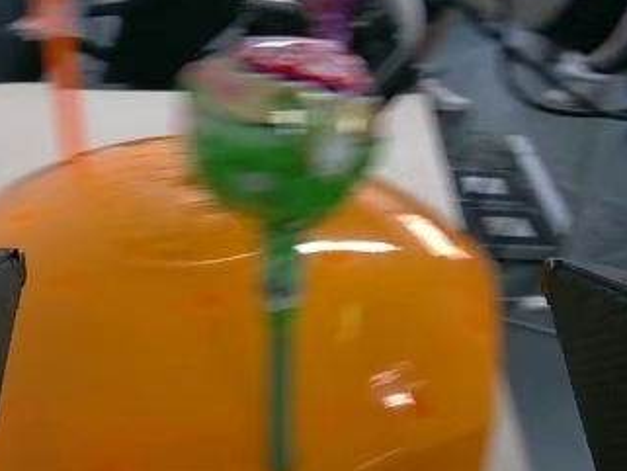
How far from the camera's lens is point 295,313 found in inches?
5.51

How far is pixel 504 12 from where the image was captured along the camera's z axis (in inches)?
18.14

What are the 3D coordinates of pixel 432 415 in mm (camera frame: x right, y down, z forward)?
(21, 33, 142)

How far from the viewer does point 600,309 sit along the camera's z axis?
94 mm

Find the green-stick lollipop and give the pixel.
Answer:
(272, 120)

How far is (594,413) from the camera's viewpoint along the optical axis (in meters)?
0.093

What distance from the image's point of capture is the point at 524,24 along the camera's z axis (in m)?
0.466

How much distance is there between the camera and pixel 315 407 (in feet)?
0.437

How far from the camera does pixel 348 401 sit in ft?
0.445

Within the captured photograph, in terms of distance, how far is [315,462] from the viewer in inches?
5.09

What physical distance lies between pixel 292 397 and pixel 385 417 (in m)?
0.017

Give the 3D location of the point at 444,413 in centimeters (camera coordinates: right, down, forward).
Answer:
(2.4, 3.3, 14.3)
